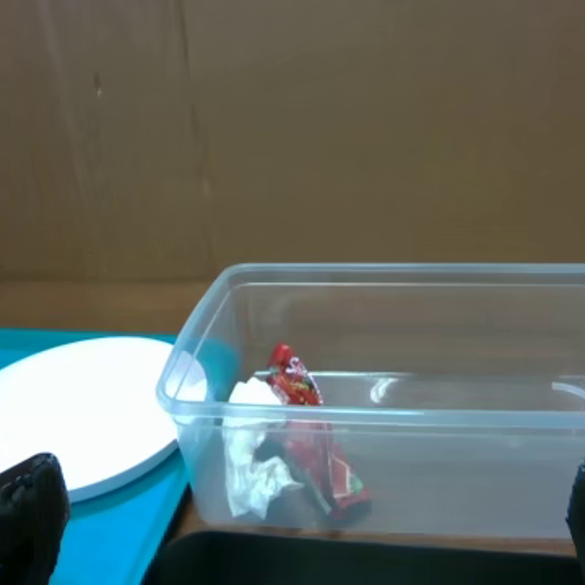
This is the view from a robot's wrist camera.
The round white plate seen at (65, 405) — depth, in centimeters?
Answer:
41.1 centimetres from the camera.
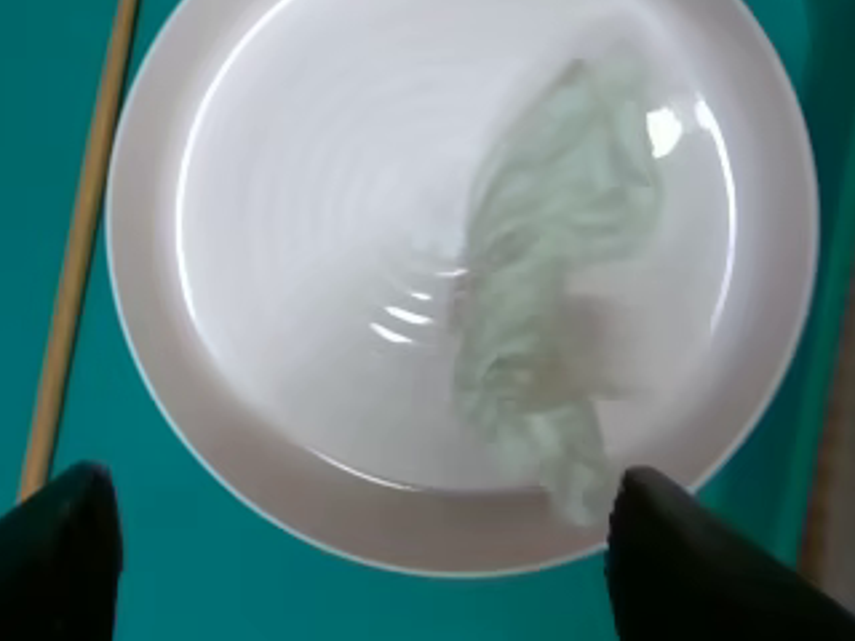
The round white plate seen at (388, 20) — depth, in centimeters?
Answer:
24.0 centimetres from the camera.
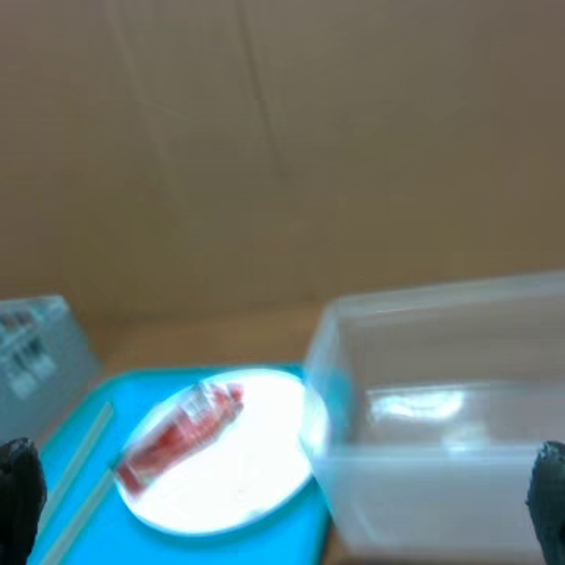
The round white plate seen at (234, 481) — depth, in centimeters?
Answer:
42.1 centimetres from the camera.
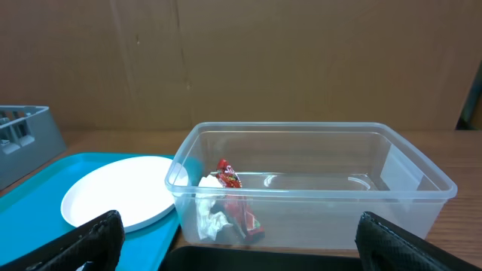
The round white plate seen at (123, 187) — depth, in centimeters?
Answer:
41.1 centimetres from the camera.
